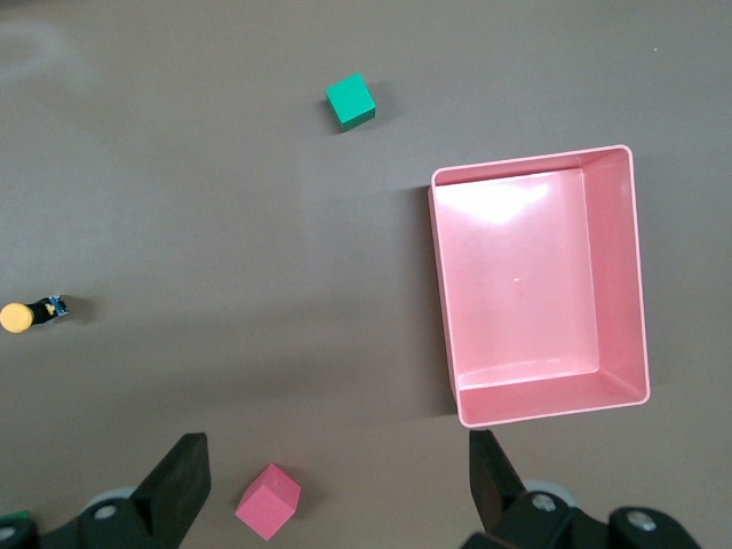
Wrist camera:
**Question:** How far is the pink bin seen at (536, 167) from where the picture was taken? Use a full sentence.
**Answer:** The camera sees the pink bin seen at (536, 167) at a depth of 0.588 m.

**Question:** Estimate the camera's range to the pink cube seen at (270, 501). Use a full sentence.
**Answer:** The camera is separated from the pink cube seen at (270, 501) by 0.596 m.

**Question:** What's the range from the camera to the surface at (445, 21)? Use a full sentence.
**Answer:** By my estimate, the surface at (445, 21) is 0.605 m from the camera.

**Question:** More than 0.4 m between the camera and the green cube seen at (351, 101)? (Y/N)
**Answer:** Y.

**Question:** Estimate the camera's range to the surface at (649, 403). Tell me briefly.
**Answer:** The surface at (649, 403) is at a depth of 0.655 m.

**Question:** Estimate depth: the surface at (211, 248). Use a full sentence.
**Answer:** In this image, the depth of the surface at (211, 248) is roughly 0.633 m.

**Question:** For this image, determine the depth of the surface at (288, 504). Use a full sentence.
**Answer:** The camera sees the surface at (288, 504) at a depth of 0.602 m.

